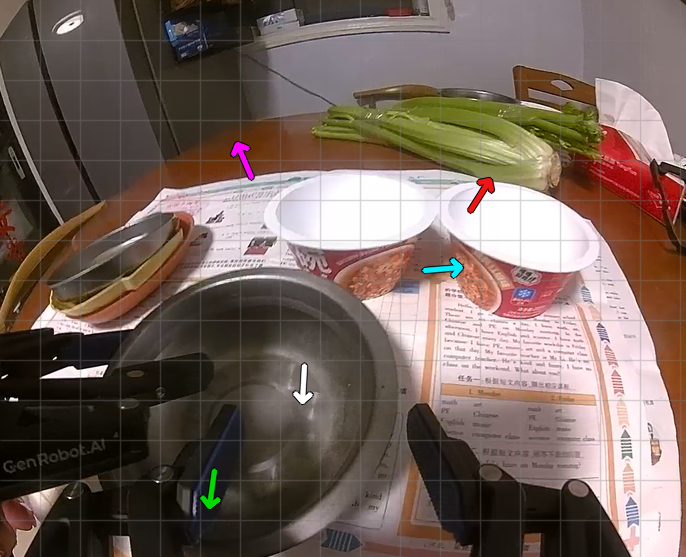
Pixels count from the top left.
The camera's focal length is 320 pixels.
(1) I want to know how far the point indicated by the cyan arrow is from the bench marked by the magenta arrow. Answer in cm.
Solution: 55.6 cm.
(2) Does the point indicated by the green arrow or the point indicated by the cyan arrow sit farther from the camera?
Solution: The point indicated by the cyan arrow.
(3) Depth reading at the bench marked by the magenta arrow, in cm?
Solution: 58.6 cm.
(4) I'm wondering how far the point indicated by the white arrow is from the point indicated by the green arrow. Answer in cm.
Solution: 8.5 cm.
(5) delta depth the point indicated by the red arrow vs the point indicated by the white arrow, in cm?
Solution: 18.1 cm.
